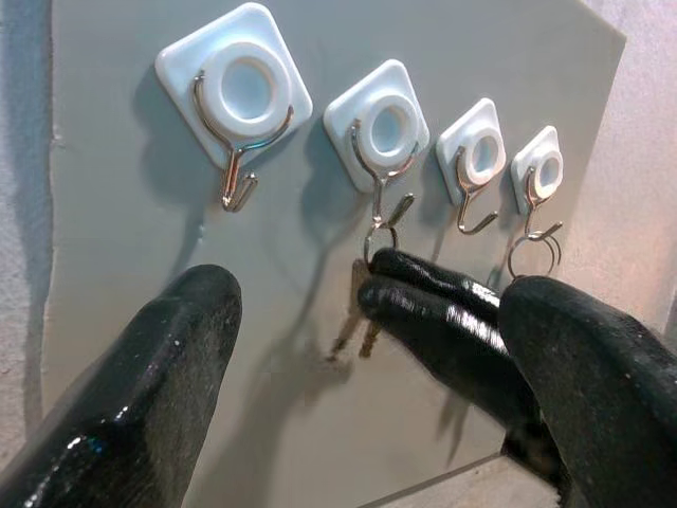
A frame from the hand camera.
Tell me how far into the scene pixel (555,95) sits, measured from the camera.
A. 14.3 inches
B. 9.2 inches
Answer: B.
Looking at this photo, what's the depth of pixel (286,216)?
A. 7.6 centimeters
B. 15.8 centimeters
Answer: B.
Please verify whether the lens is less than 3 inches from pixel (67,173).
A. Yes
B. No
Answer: B.
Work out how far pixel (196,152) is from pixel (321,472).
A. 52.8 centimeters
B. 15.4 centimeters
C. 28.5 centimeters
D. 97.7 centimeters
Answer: B.
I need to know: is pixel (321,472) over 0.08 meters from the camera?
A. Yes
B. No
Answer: A.
